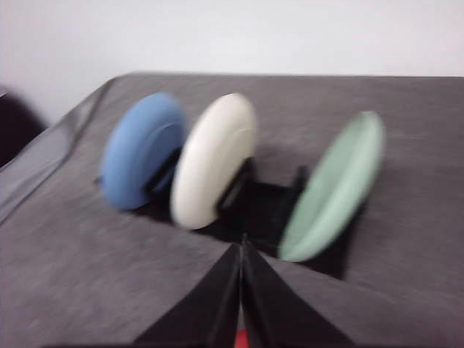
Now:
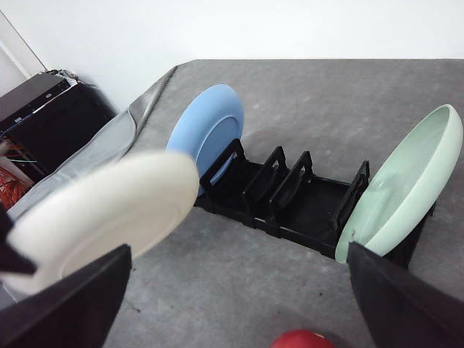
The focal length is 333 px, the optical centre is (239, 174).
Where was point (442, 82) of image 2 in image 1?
[365, 95]
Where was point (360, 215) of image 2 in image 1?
[300, 215]
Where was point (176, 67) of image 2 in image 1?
[113, 79]
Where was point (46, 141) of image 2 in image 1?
out of view
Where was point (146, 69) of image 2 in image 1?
[81, 80]
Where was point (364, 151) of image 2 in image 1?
[301, 157]
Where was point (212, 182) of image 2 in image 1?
[156, 191]
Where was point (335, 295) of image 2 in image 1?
hidden
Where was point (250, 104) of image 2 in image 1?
[192, 115]
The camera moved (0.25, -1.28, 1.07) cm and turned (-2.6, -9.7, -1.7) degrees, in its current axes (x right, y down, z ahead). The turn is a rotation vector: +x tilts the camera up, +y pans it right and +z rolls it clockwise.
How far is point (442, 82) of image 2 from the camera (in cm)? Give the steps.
In image 1: (365, 95)
Lens distortion: small
Corrected for the turn = (365, 95) rotated by (2.6, 9.7, 1.7) degrees = (440, 76)
Shift in y = 76 - 82 = -6 px, too small to triangulate
Depth by eye ≈ 59.8 cm
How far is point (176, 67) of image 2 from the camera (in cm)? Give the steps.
In image 1: (113, 79)
Lens distortion: small
Corrected for the turn = (113, 79) rotated by (2.6, 9.7, 1.7) degrees = (176, 65)
Shift in y = 65 - 67 = -2 px, too small to triangulate
Depth by eye ≈ 109.0 cm
